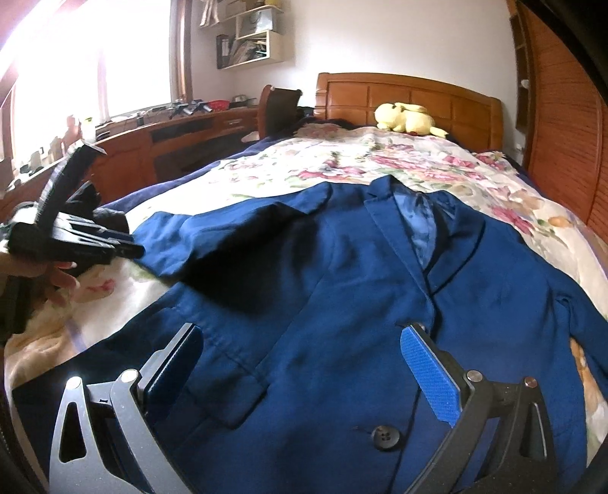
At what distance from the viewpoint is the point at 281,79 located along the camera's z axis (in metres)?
1.51

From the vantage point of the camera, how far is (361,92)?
129.6cm

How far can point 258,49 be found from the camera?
1.37 m

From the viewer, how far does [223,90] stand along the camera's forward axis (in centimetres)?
166.1

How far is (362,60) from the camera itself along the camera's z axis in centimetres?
126.1

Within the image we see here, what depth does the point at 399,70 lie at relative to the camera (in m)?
1.22
